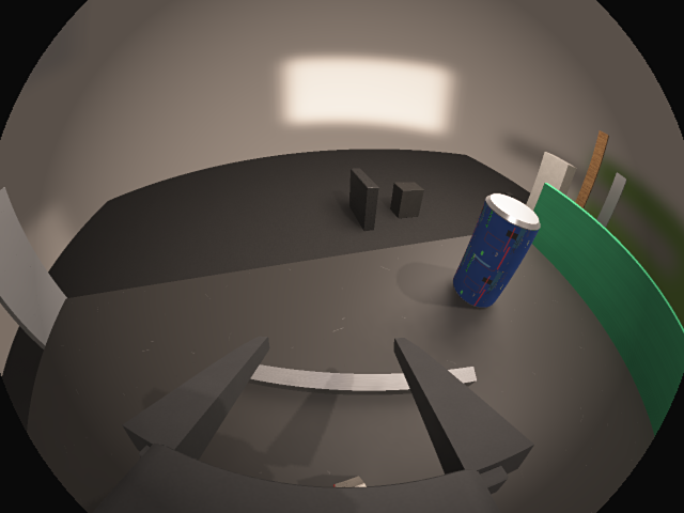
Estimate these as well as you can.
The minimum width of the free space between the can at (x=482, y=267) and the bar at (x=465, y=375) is 85 mm.
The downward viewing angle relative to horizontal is 41 degrees.
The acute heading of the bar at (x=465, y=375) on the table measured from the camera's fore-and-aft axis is 88 degrees.
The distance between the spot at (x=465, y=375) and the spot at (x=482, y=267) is 110 mm.
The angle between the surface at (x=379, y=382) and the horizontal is 0 degrees.
